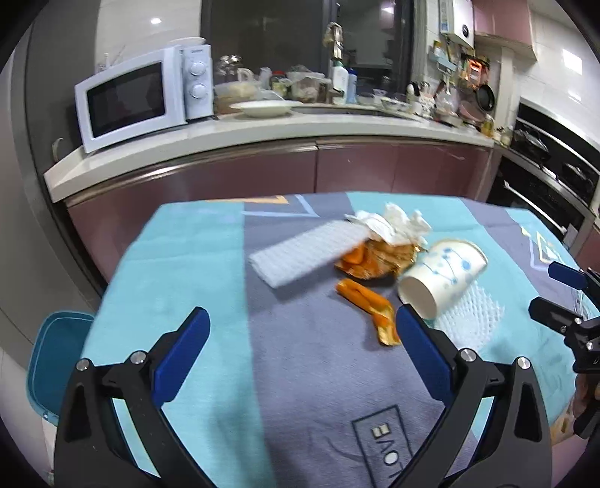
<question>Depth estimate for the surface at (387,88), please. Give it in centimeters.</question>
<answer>137.4 centimeters</answer>
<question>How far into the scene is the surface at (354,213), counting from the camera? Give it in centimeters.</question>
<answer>34.9 centimeters</answer>
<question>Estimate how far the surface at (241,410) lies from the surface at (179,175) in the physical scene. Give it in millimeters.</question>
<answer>506 millimeters</answer>
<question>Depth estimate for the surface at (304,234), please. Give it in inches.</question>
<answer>9.9 inches</answer>
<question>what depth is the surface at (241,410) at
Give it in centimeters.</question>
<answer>13.8 centimeters</answer>
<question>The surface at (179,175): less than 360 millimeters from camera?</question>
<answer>No</answer>
